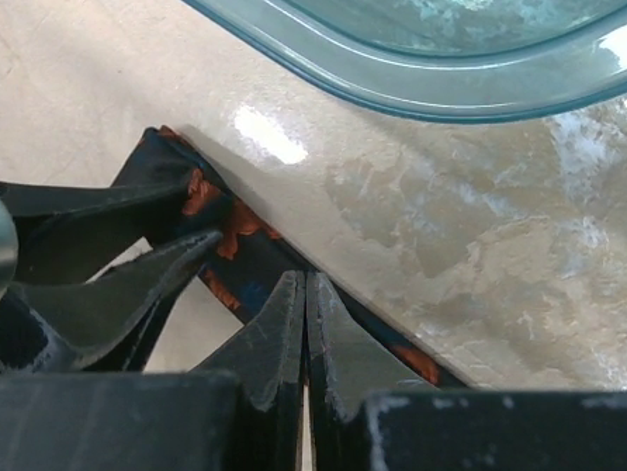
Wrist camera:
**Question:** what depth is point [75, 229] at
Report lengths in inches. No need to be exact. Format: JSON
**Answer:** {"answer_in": 7}

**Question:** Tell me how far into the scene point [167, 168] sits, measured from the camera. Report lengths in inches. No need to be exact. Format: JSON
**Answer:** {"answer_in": 9}

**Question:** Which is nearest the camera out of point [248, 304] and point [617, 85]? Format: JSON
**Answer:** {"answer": "point [617, 85]"}

